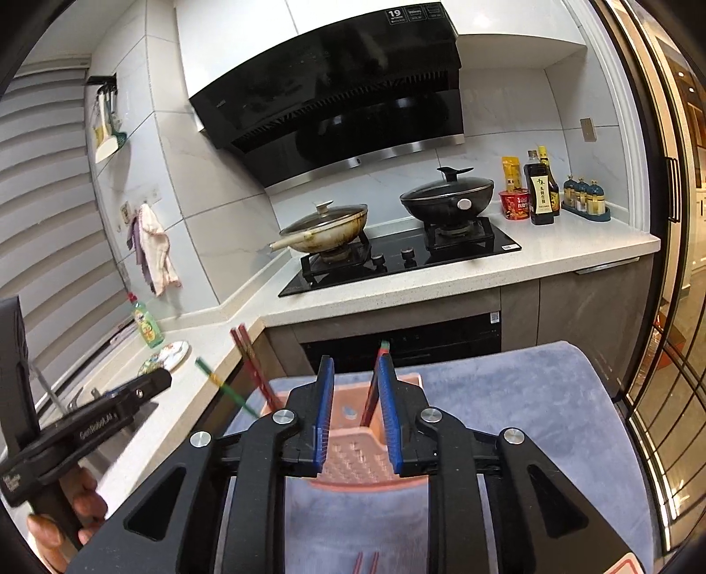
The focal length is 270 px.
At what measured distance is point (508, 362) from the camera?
1.367 ft

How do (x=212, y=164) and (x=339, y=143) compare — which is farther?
(x=339, y=143)

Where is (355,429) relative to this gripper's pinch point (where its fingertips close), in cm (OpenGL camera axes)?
(0.0, -8.9, -10.8)

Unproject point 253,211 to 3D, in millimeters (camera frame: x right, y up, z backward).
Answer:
(-434, 364, -1070)

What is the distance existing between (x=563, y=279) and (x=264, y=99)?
1.056 meters

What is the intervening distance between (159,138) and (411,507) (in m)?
1.057

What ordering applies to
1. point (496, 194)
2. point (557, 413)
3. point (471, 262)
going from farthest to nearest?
1. point (496, 194)
2. point (471, 262)
3. point (557, 413)

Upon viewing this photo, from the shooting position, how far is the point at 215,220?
838 mm

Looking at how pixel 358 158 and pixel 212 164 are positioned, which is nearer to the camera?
pixel 212 164

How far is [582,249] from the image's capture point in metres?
0.552

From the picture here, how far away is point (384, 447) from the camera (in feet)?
0.813

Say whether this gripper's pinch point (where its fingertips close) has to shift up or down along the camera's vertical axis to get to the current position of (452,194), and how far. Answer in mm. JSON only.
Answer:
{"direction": "up", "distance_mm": 326}

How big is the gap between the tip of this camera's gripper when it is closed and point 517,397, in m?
0.349

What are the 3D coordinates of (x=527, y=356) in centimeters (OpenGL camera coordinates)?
(30.8, -10.5, -40.8)

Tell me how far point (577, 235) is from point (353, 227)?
747mm

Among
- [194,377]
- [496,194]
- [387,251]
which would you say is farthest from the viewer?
[496,194]

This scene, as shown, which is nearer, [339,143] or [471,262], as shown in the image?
[471,262]

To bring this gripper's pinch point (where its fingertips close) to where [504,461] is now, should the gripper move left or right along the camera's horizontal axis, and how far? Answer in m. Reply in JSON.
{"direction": "right", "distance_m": 0.040}

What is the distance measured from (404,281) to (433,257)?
0.152m

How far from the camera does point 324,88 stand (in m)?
0.679

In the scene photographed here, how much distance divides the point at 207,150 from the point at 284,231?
44.7 centimetres

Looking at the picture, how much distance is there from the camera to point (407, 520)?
241 mm

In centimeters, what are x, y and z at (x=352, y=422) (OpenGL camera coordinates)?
(-0.3, -15.8, -31.9)

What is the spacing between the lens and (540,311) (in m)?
0.636

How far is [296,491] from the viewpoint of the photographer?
0.320 m

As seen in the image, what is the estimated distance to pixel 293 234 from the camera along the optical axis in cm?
82.5

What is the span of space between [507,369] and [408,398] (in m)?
0.403
